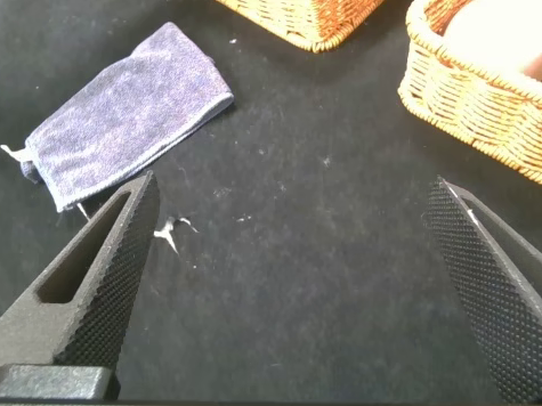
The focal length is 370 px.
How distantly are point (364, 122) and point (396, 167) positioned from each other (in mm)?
44

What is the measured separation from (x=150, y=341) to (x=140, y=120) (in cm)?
17.8

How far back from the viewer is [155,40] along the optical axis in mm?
331

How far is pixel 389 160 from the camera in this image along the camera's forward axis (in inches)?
10.31

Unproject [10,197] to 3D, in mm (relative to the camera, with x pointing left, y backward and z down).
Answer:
(235, -329, -5)

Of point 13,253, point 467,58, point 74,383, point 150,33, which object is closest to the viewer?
point 74,383

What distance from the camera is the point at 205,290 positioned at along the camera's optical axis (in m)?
0.256

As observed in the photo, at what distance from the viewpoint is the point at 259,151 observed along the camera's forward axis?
291mm

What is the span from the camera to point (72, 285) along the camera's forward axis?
88 millimetres

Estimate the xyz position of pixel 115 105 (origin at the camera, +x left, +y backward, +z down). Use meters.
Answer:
(0.134, -0.317, -0.084)

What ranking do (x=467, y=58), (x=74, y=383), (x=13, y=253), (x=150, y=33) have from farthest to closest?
(x=150, y=33) → (x=13, y=253) → (x=467, y=58) → (x=74, y=383)

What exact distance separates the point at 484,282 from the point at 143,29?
40.5 centimetres

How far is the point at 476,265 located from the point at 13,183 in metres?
0.381

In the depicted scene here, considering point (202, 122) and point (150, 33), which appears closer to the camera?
point (202, 122)

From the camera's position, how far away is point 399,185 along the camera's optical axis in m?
0.253

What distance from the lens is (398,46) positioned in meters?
0.300

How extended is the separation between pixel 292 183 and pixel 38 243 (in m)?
0.217

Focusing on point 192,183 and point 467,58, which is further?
point 192,183

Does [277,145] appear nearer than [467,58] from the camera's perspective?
No

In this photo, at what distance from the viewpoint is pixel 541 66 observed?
0.218 metres

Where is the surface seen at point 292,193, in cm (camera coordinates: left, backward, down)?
(-1.6, -27.0, -0.7)

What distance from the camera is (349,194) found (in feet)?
0.848

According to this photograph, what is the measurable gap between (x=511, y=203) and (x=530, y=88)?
2.98 inches
